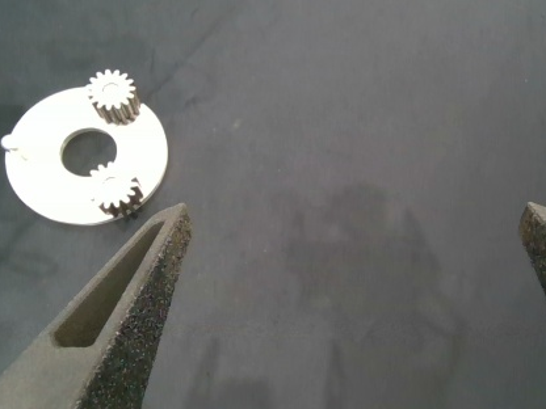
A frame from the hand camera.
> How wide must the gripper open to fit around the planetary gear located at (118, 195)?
roughly 36 millimetres
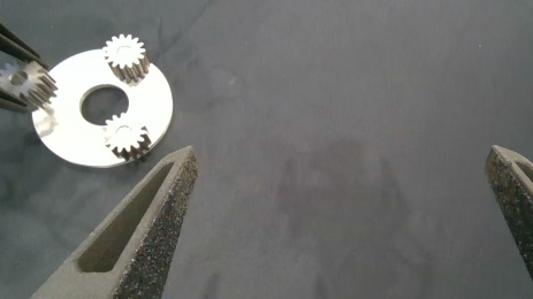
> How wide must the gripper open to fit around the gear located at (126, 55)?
roughly 38 millimetres
